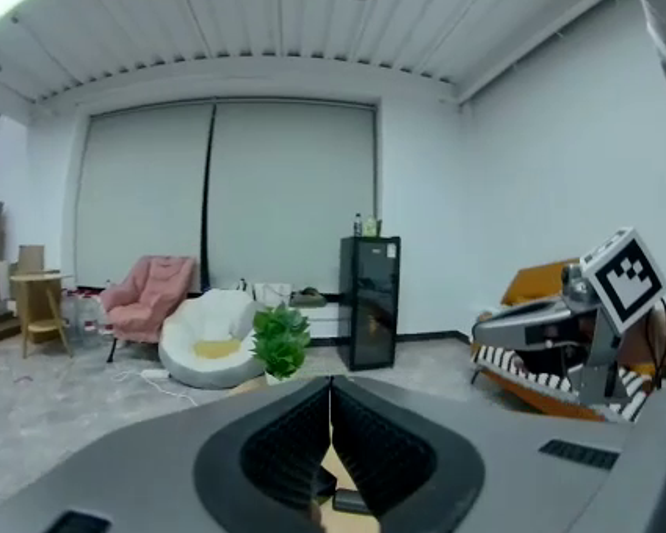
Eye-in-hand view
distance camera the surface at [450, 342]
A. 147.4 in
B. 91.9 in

B

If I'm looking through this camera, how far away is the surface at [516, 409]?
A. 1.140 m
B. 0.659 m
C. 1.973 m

A

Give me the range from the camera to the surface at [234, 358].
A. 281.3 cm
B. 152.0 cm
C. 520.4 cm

B

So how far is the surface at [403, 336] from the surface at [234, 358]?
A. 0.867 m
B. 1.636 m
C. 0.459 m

B

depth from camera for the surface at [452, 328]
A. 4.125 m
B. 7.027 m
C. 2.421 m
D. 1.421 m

C

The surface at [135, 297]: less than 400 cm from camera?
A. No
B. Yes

B

